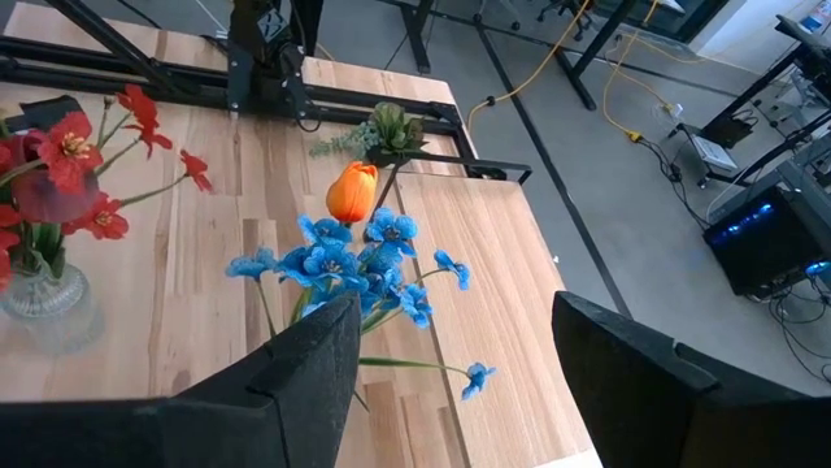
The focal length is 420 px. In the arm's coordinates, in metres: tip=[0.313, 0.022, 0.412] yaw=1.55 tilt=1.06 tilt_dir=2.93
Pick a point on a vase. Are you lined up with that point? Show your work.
Vase: pixel (47, 303)
Where the gripper would land if it went straight down: below the image
Gap right in the image ≈ -0.261 m
Gap up in the image ≈ 0.131 m
Image right, in the arm's axes = (cos(yaw), sin(yaw)) = (cos(1.55), sin(1.55)) = (0.021, 1.000)
Image up, in the arm's axes = (-sin(yaw), cos(yaw)) = (-1.000, 0.021)
Move = gap right × image right + gap up × image up = -0.261 × (0.021, 1.000) + 0.131 × (-1.000, 0.021) = (-0.136, -0.258) m
Goal = tip + move = (0.313, 0.022) + (-0.136, -0.258) = (0.177, -0.236) m
Distance to move = √((-0.136)² + (-0.258)²) = 0.292 m
Lined up (within 0.02 m)? 0.292 ≥ 0.02, so no
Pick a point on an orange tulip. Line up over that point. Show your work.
Orange tulip: pixel (351, 196)
Where the gripper would land if it went straight down: below the image
Gap right in the image ≈ -0.021 m
Gap up in the image ≈ 0.148 m
Image right, in the arm's axes = (cos(yaw), sin(yaw)) = (cos(1.55), sin(1.55)) = (0.021, 1.000)
Image up, in the arm's axes = (-sin(yaw), cos(yaw)) = (-1.000, 0.021)
Move = gap right × image right + gap up × image up = -0.021 × (0.021, 1.000) + 0.148 × (-1.000, 0.021) = (-0.148, -0.018) m
Goal = tip + move = (0.313, 0.022) + (-0.148, -0.018) = (0.165, 0.004) m
Distance to move = √((-0.148)² + (-0.018)²) = 0.149 m
Lined up before moving (within 0.02 m)? 0.149 ≥ 0.02, so no
